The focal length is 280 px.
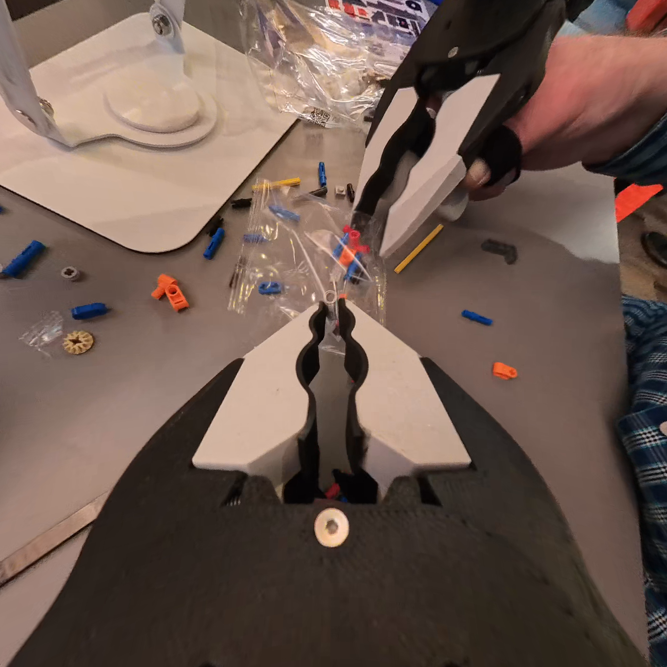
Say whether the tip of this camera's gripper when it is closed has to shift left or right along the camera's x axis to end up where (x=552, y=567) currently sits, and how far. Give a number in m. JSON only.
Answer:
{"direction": "right", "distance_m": 0.037}

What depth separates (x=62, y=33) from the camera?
0.742 feet

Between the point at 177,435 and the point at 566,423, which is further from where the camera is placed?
the point at 566,423

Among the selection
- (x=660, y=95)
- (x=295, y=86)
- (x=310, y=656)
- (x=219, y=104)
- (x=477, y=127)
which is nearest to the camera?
(x=310, y=656)

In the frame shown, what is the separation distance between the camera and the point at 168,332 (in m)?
0.166

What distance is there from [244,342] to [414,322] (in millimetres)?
121

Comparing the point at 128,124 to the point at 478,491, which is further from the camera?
the point at 128,124

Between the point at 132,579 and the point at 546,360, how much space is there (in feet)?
0.892

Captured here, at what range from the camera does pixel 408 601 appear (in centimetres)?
4.1

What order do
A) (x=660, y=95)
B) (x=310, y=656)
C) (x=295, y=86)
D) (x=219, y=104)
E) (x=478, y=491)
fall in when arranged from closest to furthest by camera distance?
(x=310, y=656) < (x=478, y=491) < (x=660, y=95) < (x=219, y=104) < (x=295, y=86)

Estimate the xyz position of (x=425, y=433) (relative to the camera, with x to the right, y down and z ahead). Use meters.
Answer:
(0.023, 0.025, 0.070)

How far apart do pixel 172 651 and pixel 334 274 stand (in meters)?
0.184

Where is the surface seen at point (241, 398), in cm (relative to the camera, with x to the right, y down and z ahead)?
(-2.6, 1.9, 8.0)

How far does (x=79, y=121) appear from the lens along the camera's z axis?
19.3cm

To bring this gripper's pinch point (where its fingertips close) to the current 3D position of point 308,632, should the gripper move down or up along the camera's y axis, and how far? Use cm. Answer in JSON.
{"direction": "down", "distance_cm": 5.7}

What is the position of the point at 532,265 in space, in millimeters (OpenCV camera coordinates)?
(185, -63, 261)

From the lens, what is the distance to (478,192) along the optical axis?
20.9cm

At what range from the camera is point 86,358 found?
0.496ft

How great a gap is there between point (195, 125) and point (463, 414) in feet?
0.886

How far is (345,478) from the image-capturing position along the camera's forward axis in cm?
15.9

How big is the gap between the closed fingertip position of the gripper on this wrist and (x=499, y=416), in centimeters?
14.5

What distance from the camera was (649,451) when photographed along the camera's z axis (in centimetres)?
18.1

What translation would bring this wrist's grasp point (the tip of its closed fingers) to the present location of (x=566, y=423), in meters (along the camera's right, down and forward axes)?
(0.173, 0.082, 0.056)

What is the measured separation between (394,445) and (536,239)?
0.991ft

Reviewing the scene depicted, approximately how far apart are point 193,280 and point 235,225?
5.2cm

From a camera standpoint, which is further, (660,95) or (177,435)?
(660,95)

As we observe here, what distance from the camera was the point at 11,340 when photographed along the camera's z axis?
146mm
